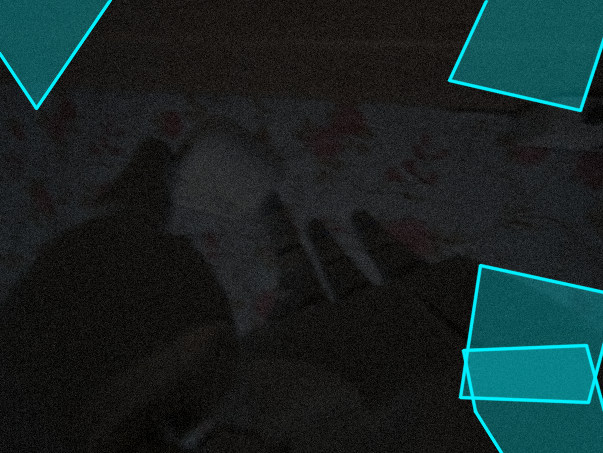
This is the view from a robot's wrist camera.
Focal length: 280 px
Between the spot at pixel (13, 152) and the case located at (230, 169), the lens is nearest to the case located at (230, 169).
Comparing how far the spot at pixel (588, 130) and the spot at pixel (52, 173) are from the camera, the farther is the spot at pixel (52, 173).
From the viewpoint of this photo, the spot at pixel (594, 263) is forty-three centimetres away.
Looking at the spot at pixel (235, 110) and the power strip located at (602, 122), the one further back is the spot at pixel (235, 110).
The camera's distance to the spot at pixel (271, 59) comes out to thirty-four centimetres.
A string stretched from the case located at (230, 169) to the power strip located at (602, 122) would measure forty-five centimetres.
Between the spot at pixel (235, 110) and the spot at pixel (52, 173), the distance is forty-six centimetres.
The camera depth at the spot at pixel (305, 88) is forty-three centimetres.
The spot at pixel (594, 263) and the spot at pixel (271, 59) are fifty-one centimetres apart.
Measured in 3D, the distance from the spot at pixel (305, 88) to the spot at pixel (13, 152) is sixty-nine centimetres.
